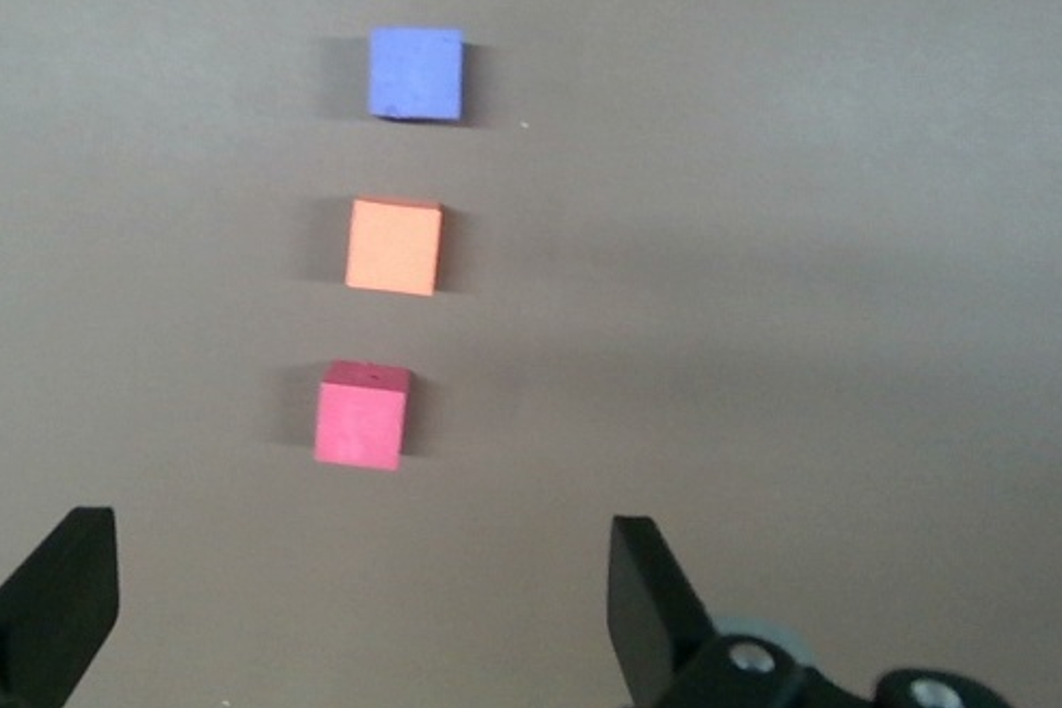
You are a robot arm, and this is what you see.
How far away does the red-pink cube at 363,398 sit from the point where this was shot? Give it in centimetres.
It's about 59.9 cm away.
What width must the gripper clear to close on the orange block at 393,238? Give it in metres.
The orange block at 393,238: about 0.059 m.
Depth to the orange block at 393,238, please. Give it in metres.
0.574 m or so.
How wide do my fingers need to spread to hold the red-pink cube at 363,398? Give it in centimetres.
The red-pink cube at 363,398: about 6.2 cm.
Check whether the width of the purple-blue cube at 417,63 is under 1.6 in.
No
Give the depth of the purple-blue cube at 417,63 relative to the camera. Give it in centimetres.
56.6 cm.
